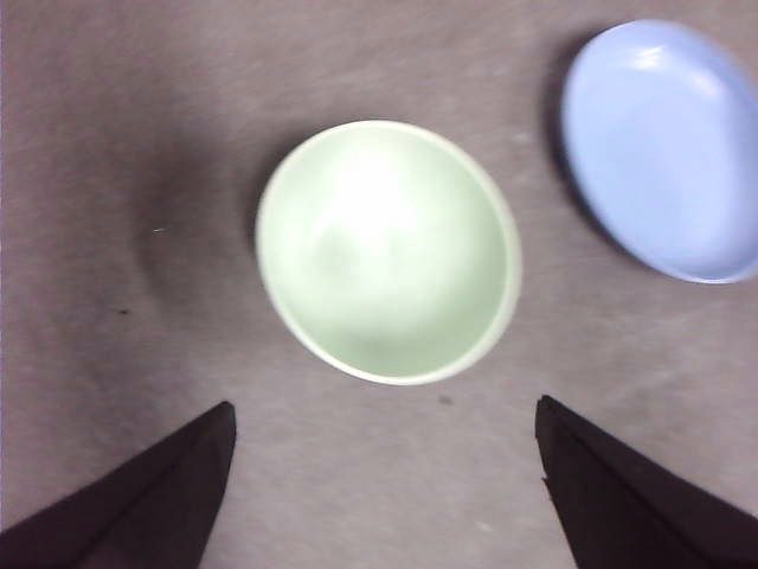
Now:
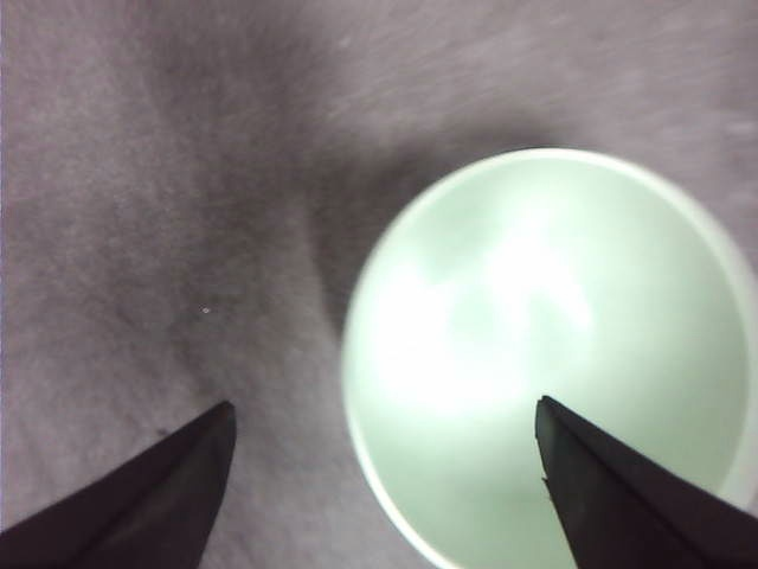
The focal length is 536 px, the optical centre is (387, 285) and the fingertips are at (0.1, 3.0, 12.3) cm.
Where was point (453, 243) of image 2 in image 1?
[323, 187]
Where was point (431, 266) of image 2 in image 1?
[311, 201]
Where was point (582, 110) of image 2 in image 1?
[417, 120]
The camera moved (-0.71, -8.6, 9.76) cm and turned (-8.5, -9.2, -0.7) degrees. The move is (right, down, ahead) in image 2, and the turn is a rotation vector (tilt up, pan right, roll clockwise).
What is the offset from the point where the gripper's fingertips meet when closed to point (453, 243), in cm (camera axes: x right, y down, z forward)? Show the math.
In image 1: (323, 187)
Lens distortion: small
Corrected for the turn = (323, 187) rotated by (8.5, 9.2, 0.7) degrees = (410, 102)
Parallax in y = 102 - 243 = -141 px
Pixels from centre = 102 - 285 = -183 px
Depth = (focal length * move down - pixels from centre * move ahead) / parallax = (536 * (-8.6) - (-183) * 9.76) / (-141) = (-4609.6 - (-1786.08)) / (-141) = -2823.52 / (-141) = 20.0 cm
Right of the camera = (x - centre x) * depth / focal length = (453 - 387) * 20.0 / 536 = 2.5 cm
Down from the camera = (y - centre y) * depth / focal length = (243 - 285) * 20.0 / 536 = -1.6 cm
Offset = (right, down, depth) - fingertips = (2.5, -1.6, 20.0) - (0.1, 3.0, 12.3) = (2.4, -4.6, 7.7) cm
Between the fingers? no
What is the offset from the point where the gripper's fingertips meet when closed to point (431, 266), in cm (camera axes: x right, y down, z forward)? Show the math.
In image 1: (311, 201)
Lens distortion: small
Corrected for the turn = (311, 201) rotated by (8.5, 9.2, 0.7) degrees = (398, 118)
Parallax in y = 118 - 266 = -148 px
Pixels from centre = 118 - 285 = -167 px
Depth = (focal length * move down - pixels from centre * move ahead) / parallax = (536 * (-8.6) - (-167) * 9.76) / (-148) = (-4609.6 - (-1629.92)) / (-148) = -2979.68 / (-148) = 20.1 cm
Right of the camera = (x - centre x) * depth / focal length = (431 - 387) * 20.1 / 536 = 1.7 cm
Down from the camera = (y - centre y) * depth / focal length = (266 - 285) * 20.1 / 536 = -0.7 cm
Offset = (right, down, depth) - fingertips = (1.7, -0.7, 20.1) - (0.1, 3.0, 12.3) = (1.6, -3.7, 7.8) cm
Between the fingers? no
